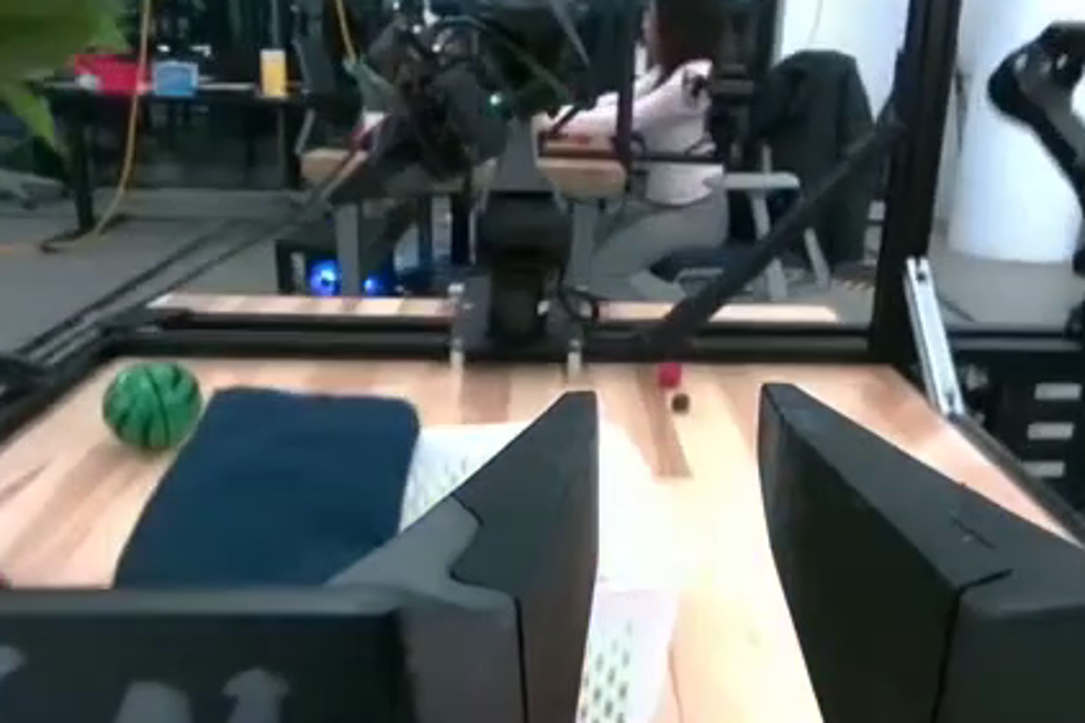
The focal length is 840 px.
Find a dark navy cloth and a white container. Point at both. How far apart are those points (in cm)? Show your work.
Dark navy cloth: at (271, 510), depth ≈ 36.7 cm
White container: at (636, 683), depth ≈ 34.9 cm
Difference in the image plane ≈ 17.4 cm
Depth difference = 36.7 − 34.9 = 1.8 cm
Distance = √(difference in the image plane² + depth difference²) = √(17.4² + 1.8²) = 17.5 cm
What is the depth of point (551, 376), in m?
0.755
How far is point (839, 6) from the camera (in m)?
4.321
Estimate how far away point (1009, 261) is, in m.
4.560
